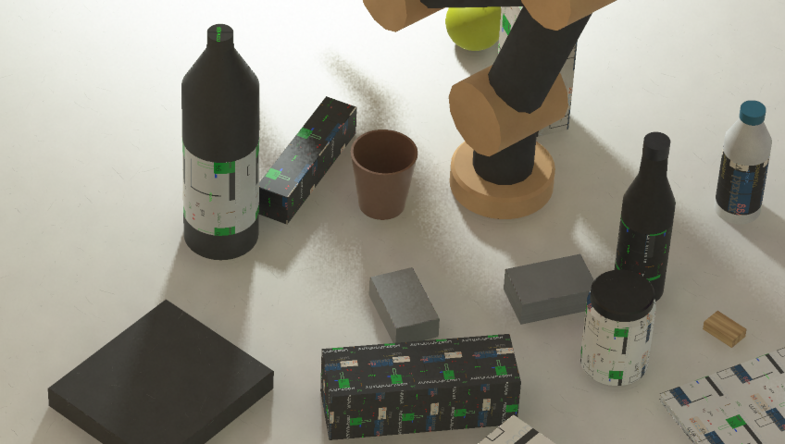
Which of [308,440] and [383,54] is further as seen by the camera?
[383,54]

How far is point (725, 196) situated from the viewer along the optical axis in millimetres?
3609

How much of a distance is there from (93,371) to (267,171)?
14.42 inches

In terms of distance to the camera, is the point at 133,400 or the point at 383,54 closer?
the point at 133,400

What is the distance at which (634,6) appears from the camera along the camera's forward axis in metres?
3.913

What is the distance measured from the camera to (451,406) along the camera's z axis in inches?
131.77

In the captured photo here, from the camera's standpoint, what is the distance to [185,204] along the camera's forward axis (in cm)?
352.8

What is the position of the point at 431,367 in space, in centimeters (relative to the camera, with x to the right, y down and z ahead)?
(4.3, 16.0, 334.5)

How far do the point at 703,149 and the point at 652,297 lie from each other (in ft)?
1.327

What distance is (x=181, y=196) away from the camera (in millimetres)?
3629

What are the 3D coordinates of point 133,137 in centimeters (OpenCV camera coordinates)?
(-31.4, -10.3, 370.1)

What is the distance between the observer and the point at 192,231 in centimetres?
354.2

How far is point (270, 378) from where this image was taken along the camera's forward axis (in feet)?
11.132

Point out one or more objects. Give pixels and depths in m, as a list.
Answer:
- block [548,289]: 3.491 m

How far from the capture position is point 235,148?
3.437m

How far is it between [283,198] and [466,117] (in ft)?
0.766

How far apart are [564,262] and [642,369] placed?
0.573ft
